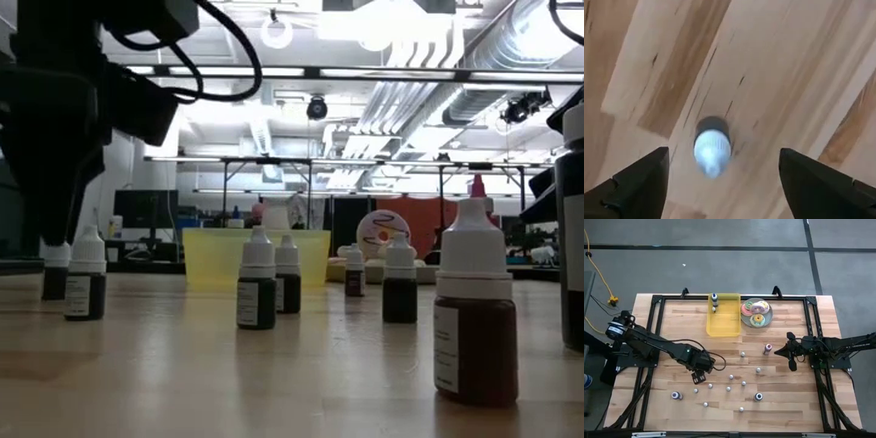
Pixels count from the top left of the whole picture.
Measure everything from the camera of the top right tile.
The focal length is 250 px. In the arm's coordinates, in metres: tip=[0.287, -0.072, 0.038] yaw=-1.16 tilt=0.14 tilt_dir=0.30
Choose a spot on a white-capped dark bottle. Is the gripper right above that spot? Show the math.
White-capped dark bottle: at (711, 147)
Spot straight below the gripper: (729, 160)
Offset right in the picture ≈ -0.007 m
Offset up in the picture ≈ 0.005 m
Picture right, in the arm's axes = (cos(yaw), sin(yaw)) = (cos(-1.16), sin(-1.16)) = (0.399, -0.917)
Picture up, in the arm's axes = (-sin(yaw), cos(yaw)) = (0.917, 0.399)
Move = offset right × picture right + offset up × picture up = -0.007 × (0.399, -0.917) + 0.005 × (0.917, 0.399) = (0.002, 0.008) m
Goal = tip + move = (0.287, -0.072) + (0.002, 0.008) = (0.289, -0.064) m
Length of the move = √(0.002² + 0.008²) = 0.008 m
Lined up (within 0.02 m)? 0.008 < 0.02, so yes
